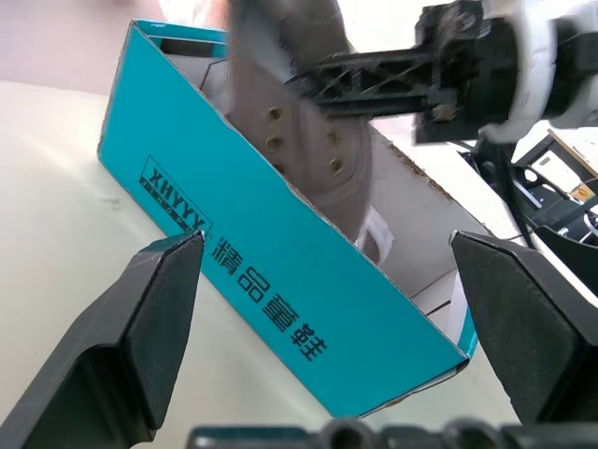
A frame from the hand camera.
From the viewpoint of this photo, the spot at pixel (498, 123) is 166 mm away.
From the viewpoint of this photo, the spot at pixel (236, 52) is 165 mm away.
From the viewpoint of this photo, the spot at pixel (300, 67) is 168 mm away.
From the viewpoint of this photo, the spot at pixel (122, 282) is 70 mm away.
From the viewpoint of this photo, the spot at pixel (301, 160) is 177 mm away.
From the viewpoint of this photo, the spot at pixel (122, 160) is 211 mm away.
